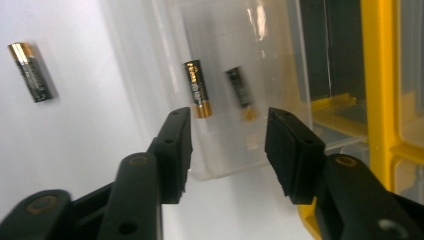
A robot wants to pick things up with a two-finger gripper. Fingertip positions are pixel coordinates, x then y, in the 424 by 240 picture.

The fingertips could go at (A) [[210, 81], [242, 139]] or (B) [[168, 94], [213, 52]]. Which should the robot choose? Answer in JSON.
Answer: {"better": "B", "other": "finger_hits_object"}

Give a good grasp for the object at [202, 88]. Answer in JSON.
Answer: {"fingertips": [[177, 92], [214, 82]]}

